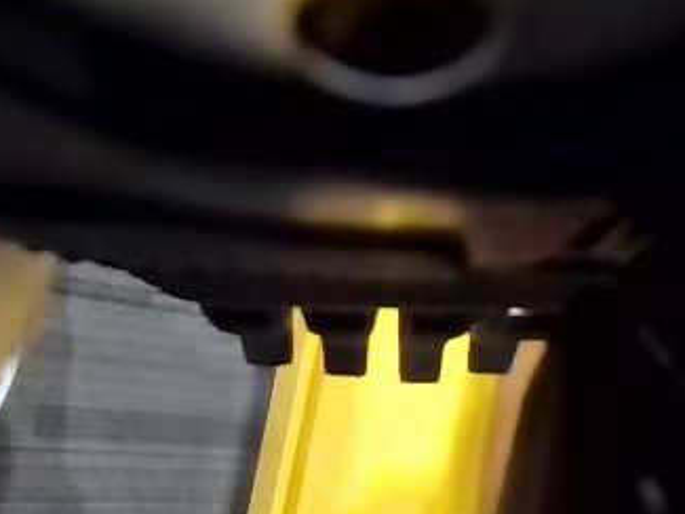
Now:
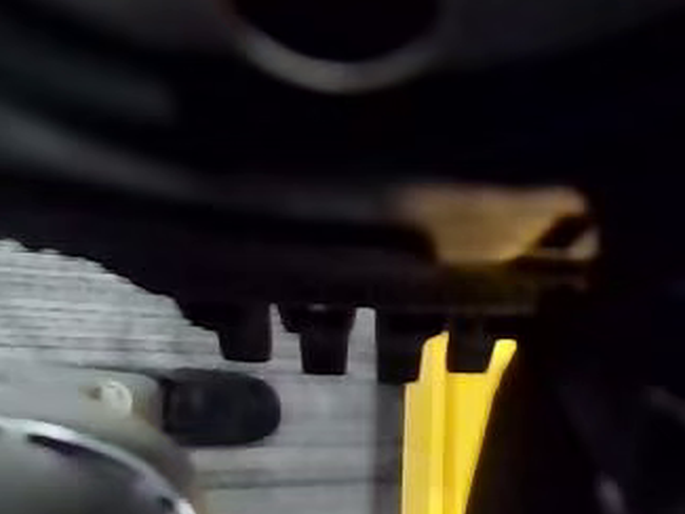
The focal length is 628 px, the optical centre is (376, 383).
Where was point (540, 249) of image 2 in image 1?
on the gripper
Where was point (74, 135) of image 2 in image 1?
on the gripper
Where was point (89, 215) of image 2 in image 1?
on the gripper
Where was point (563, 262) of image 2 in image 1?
on the gripper
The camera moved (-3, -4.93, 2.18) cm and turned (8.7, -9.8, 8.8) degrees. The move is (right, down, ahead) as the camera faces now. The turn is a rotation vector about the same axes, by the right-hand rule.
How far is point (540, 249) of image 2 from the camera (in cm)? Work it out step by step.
Match in image 1: it moves with the camera, so can't triangulate
Depth ≈ 5.7 cm
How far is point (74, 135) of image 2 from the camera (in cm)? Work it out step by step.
Match in image 1: it moves with the camera, so can't triangulate
Depth ≈ 4.7 cm
